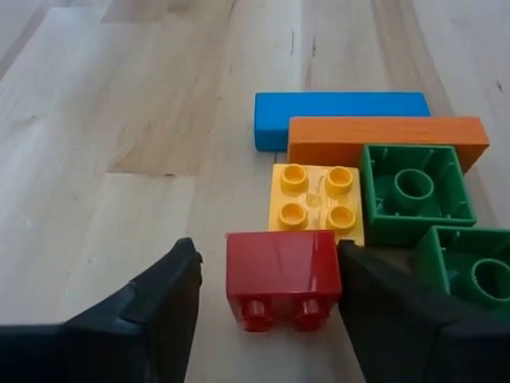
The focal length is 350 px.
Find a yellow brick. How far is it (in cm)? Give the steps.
Pixel: (317, 200)
Edge pixels: (270, 199), (360, 205)
Size in the image = √((360 − 270)² + (205 − 199)²) = 90 px
Physical size ≈ 3.1 cm
Depth = focal length × physical size / size in the image = 350 × 3.1 / 90 = 12.1 cm
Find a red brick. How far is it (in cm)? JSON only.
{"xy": [282, 278], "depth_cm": 9.0}
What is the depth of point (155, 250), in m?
0.14
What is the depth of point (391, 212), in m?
0.12
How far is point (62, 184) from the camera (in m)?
0.16
